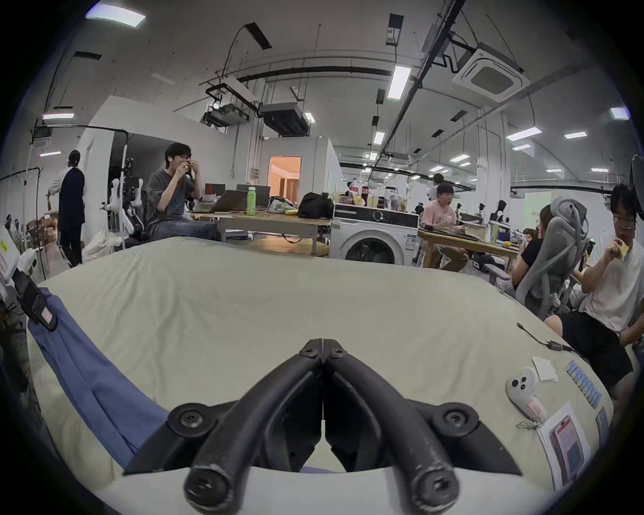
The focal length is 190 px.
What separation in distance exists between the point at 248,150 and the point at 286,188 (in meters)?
1.90

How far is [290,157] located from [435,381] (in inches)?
261.43

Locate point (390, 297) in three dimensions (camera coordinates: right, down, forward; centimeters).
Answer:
(21.7, 12.5, 57.2)

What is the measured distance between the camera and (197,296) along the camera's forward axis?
17.30 inches

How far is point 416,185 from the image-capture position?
6861 millimetres

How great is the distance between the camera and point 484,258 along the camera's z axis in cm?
292.1

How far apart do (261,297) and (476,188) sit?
715.7 centimetres

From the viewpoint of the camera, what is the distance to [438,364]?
0.28m

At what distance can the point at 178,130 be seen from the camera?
3118 mm

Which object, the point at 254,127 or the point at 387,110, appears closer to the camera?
the point at 254,127

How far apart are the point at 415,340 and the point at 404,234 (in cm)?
95.9

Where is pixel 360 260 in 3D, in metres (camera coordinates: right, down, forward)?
(0.274, 0.016, 1.342)

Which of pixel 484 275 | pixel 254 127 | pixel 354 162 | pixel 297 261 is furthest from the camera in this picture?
pixel 354 162

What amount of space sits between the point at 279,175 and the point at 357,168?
3.20 metres

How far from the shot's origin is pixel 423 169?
685.8cm

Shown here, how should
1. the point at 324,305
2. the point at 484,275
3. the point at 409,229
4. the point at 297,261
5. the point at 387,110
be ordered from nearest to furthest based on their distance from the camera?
the point at 324,305 < the point at 297,261 < the point at 409,229 < the point at 484,275 < the point at 387,110

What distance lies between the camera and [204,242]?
101.0cm

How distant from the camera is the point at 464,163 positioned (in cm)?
555.6

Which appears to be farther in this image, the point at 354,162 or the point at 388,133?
the point at 354,162

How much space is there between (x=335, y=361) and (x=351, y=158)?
8.45 m

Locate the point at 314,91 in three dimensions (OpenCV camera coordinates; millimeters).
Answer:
(-251, -5796, 4998)

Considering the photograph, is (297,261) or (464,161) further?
(464,161)

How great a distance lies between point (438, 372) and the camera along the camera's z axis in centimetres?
26.5
